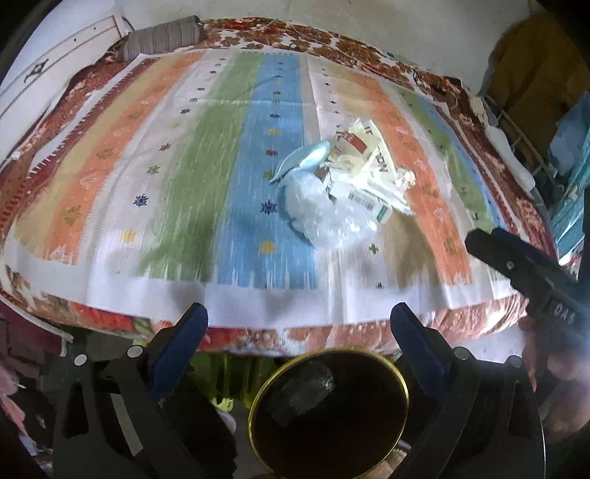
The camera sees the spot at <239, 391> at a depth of 22.5 in.
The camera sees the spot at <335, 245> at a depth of 10.1 in.
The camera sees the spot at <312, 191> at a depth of 9.9 in.
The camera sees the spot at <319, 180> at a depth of 10.5 in.
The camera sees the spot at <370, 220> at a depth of 10.5 in.
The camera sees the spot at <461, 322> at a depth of 12.3 in.
